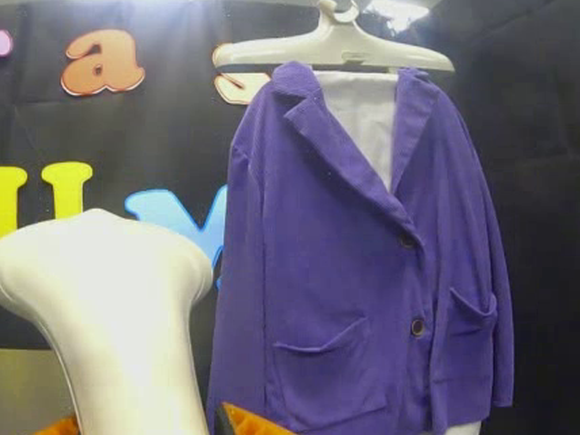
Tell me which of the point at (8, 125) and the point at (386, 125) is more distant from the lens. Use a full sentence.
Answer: In terms of distance to the camera, between the point at (8, 125) and the point at (386, 125) the larger belongs to the point at (8, 125).
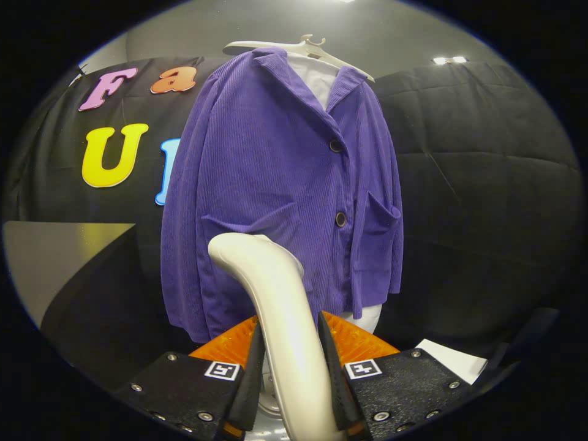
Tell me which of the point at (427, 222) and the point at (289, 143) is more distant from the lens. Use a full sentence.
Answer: In terms of distance to the camera, between the point at (427, 222) and the point at (289, 143) the larger belongs to the point at (427, 222).
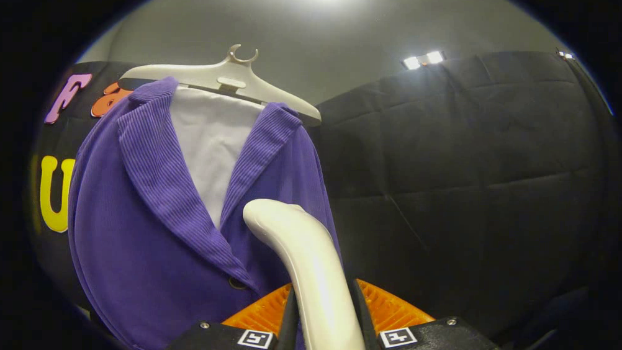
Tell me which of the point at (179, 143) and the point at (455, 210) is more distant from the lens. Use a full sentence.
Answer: In terms of distance to the camera, between the point at (179, 143) and the point at (455, 210) the larger belongs to the point at (455, 210).
